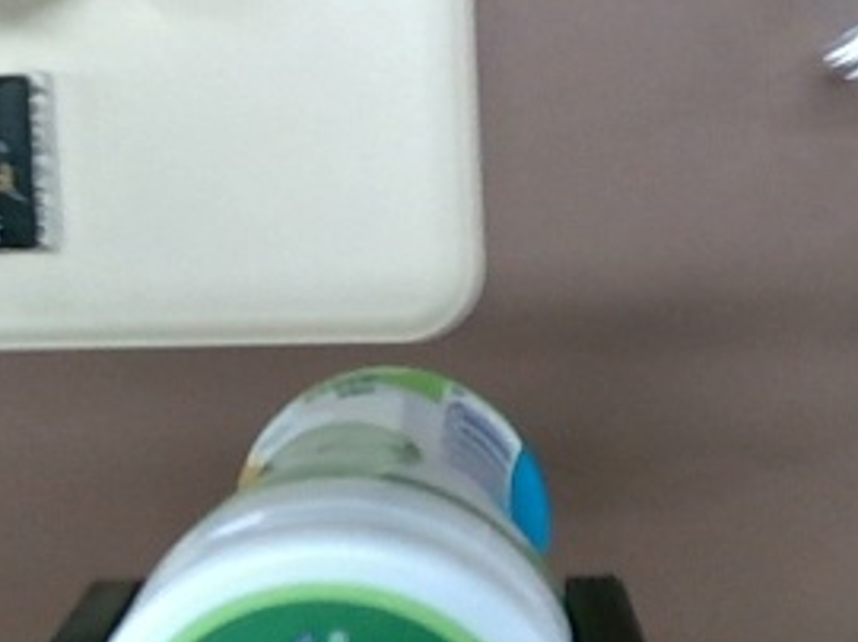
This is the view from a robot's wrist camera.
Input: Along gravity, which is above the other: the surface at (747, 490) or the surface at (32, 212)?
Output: The surface at (32, 212)
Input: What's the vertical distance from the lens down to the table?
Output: 51.1cm
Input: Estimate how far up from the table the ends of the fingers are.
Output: 36.8cm
